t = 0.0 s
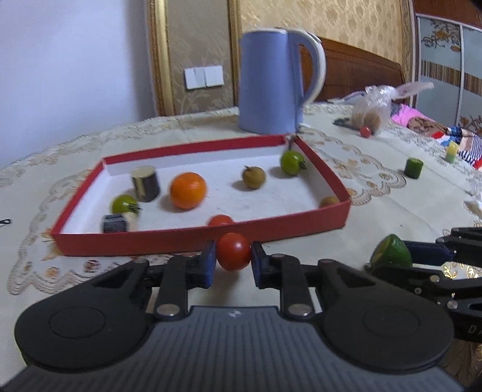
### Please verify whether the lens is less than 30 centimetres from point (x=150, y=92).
no

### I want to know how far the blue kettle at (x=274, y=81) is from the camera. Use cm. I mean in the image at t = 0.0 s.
about 40.7 centimetres

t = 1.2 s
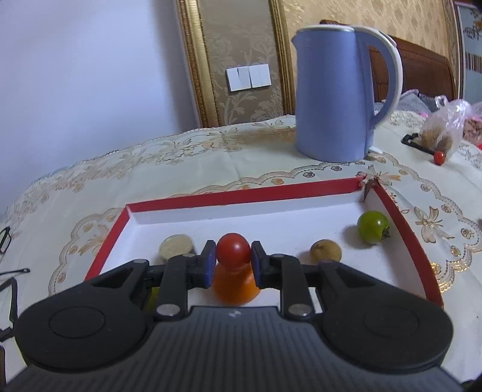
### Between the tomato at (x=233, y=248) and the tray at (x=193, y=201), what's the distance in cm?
about 14.3 centimetres

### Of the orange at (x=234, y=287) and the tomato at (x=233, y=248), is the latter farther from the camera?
no

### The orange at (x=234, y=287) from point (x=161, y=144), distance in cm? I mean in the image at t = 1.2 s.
about 46.2 centimetres

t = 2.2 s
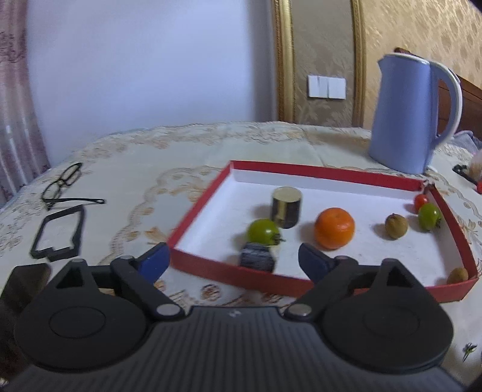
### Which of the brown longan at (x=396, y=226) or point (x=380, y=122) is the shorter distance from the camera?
the brown longan at (x=396, y=226)

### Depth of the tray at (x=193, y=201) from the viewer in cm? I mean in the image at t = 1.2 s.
about 26.9 centimetres

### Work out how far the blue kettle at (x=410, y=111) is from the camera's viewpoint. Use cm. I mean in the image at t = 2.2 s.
about 29.7 centimetres

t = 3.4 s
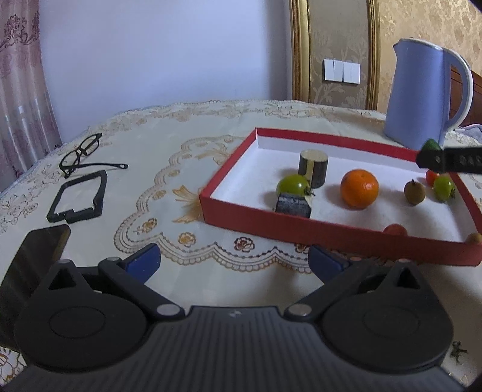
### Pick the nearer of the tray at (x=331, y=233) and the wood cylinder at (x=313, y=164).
the tray

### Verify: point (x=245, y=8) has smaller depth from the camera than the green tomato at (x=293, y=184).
no

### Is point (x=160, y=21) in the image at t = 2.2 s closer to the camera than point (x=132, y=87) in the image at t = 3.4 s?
yes

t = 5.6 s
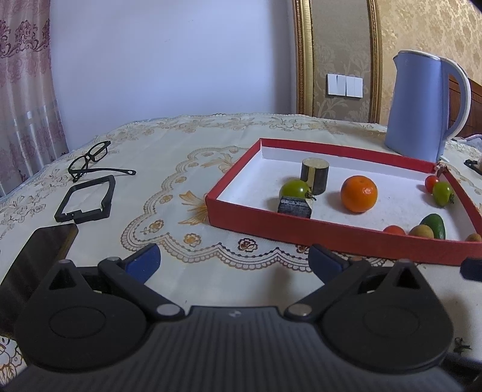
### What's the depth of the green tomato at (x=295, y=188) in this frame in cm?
about 21.5 centimetres

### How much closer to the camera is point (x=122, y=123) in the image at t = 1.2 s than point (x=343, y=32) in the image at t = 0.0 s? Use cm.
37.3 centimetres

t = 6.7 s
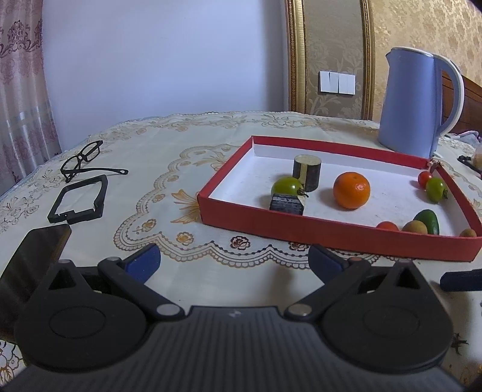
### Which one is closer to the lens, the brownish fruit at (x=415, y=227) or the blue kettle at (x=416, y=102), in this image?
the brownish fruit

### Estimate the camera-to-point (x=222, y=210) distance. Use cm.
about 20.2 centimetres

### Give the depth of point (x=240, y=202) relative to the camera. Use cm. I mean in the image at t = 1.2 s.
about 26.4 centimetres

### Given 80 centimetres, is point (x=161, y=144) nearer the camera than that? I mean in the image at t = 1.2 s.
yes

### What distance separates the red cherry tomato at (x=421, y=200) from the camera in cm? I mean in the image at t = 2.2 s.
about 22.3 centimetres

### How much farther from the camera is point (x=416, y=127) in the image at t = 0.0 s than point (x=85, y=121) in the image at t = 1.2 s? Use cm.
37.2 centimetres

